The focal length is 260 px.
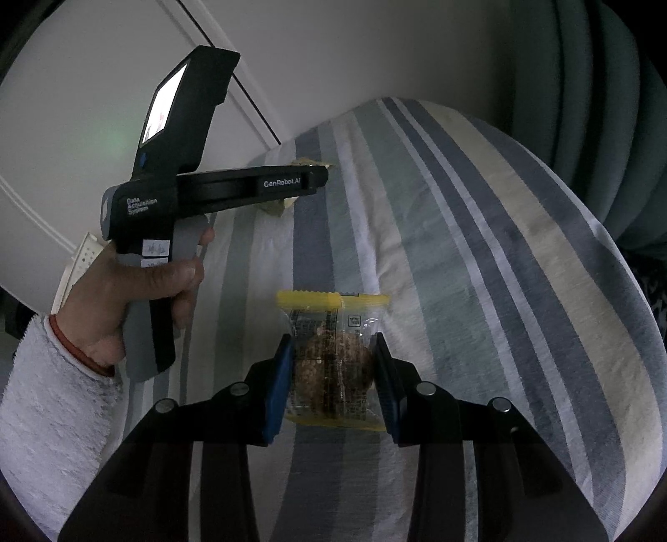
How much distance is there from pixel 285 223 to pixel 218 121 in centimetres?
18.5

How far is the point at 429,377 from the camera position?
0.374 ft

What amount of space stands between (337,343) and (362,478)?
0.072m

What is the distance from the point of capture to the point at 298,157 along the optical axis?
254 mm

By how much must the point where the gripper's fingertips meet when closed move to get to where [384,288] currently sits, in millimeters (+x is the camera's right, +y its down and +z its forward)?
(28, -28, 19)

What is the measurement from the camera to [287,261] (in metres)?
0.187

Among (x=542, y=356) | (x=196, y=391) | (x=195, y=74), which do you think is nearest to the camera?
(x=195, y=74)

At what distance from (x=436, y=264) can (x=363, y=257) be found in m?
0.047

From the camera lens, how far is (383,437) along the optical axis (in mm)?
104

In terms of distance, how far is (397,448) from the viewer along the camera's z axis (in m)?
0.099

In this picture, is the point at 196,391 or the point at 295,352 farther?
the point at 196,391

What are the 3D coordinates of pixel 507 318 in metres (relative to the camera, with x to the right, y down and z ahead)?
(0.090, 0.023, 0.110)

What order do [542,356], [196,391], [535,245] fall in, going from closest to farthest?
[542,356] → [535,245] → [196,391]

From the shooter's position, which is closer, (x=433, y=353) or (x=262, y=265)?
(x=433, y=353)

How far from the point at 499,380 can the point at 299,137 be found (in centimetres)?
30.6

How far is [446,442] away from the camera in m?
0.050

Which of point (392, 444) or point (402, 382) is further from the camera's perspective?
point (392, 444)

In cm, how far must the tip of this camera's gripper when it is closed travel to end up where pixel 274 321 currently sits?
5.6

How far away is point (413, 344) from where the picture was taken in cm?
12.6

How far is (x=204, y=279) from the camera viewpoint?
0.726 feet

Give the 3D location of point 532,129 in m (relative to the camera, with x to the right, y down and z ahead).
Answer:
(0.257, -0.186, 0.218)

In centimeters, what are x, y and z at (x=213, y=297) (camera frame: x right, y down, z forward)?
(-10.4, 2.0, 20.5)

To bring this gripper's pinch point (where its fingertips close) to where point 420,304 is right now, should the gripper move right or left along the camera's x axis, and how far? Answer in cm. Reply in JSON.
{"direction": "right", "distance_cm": 4.6}

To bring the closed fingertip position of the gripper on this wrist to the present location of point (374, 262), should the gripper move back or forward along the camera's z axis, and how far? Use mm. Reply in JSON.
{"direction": "forward", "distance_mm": 29}

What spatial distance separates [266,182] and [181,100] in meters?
0.056

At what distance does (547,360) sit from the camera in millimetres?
90

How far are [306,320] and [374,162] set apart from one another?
0.151 meters
